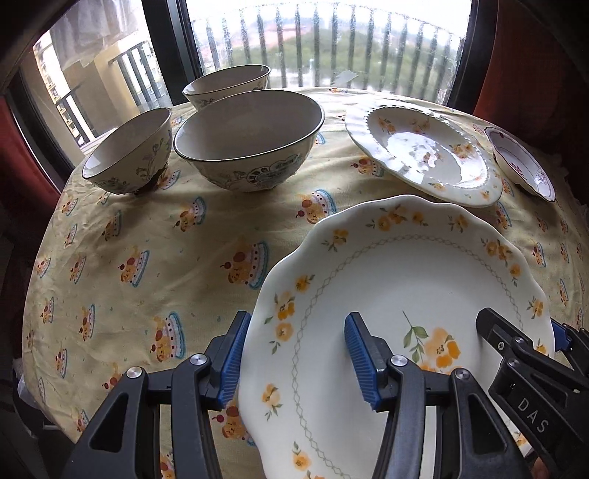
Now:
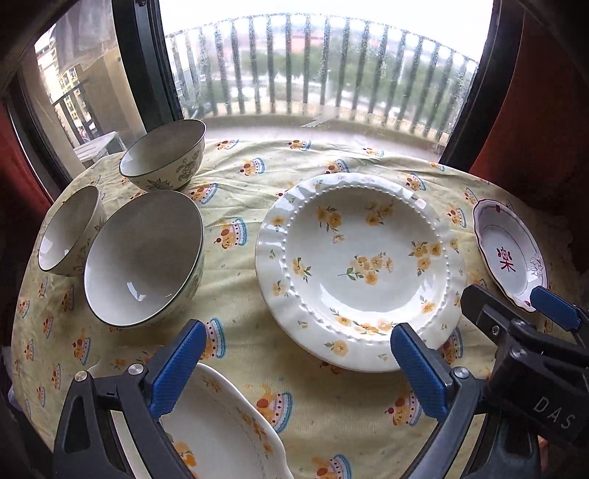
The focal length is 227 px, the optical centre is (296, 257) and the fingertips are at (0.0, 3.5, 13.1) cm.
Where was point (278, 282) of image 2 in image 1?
[377, 148]
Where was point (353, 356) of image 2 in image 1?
[450, 193]
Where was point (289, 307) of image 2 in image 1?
[393, 161]
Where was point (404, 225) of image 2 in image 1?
[440, 135]
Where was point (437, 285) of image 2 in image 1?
[477, 167]
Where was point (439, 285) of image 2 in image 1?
[479, 165]
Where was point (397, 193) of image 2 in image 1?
[430, 113]
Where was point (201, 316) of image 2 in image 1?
[305, 190]
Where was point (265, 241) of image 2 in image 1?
[354, 127]
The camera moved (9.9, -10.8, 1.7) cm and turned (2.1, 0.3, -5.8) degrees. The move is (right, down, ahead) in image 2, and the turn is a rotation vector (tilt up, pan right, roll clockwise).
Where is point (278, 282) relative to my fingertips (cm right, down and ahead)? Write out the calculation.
In image 1: (377, 148)
Lens distortion: too large to triangulate
Depth ≈ 17.5 cm
Right of the camera = (x - centre x) · depth / focal length = (278 - 296) · 17.5 / 227 = -1.4 cm
Down from the camera = (y - centre y) · depth / focal length = (282 - 257) · 17.5 / 227 = 1.9 cm
From the fingertips = (right, down, depth) - fingertips = (-1.4, 1.9, 17.5) - (0.0, 3.5, 13.1) = (-1.4, -1.6, 4.4) cm
Is that point where the fingertips would close? no
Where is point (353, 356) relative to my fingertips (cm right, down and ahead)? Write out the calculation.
In image 1: (450, 193)
Lens distortion: too large to triangulate
Depth ≈ 14.7 cm
Right of the camera ≈ 4.0 cm
Down from the camera ≈ 7.1 cm
From the fingertips = (right, down, depth) - fingertips = (4.0, 7.1, 14.7) - (0.0, 3.5, 13.1) = (4.0, 3.6, 1.6) cm
Is that point where the fingertips would close? no
